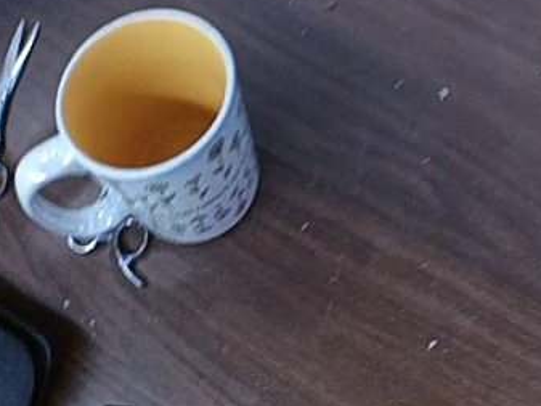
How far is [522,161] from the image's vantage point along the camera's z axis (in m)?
0.34

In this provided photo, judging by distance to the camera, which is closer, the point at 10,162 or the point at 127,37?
the point at 127,37

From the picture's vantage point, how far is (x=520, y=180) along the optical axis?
336mm

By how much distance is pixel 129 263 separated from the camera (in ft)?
1.10

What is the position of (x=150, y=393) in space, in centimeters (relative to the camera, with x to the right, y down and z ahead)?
(-7.5, 11.6, 31.4)

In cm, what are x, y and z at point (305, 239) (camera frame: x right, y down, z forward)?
(2.2, 2.3, 33.7)

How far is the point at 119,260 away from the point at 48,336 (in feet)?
0.23

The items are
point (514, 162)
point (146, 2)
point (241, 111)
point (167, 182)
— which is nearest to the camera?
point (167, 182)

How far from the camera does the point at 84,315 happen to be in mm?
333

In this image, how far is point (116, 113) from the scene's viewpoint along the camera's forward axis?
0.968 feet

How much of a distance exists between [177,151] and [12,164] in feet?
0.43

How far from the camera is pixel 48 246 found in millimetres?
349

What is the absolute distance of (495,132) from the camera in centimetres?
34.8

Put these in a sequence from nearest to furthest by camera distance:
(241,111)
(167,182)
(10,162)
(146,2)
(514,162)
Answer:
(167,182)
(241,111)
(514,162)
(10,162)
(146,2)

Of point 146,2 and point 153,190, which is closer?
point 153,190

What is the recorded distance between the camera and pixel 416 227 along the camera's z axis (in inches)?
13.11

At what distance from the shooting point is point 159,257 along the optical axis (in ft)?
1.12

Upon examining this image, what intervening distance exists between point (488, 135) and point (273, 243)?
0.16m

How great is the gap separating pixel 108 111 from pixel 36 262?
0.13m

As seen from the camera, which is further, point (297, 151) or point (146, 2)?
point (146, 2)

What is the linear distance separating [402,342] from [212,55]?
195 millimetres

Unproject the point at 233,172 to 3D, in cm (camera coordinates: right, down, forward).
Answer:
(-1.9, -1.6, 28.2)

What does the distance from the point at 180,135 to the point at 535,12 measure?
29.1 centimetres
